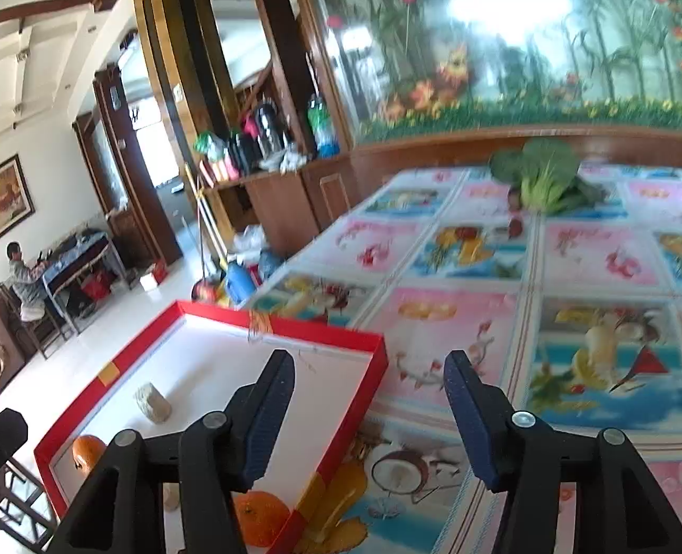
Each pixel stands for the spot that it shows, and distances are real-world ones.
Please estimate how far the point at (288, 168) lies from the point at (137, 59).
3.342 m
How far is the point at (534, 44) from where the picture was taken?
0.820 m
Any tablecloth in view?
Yes
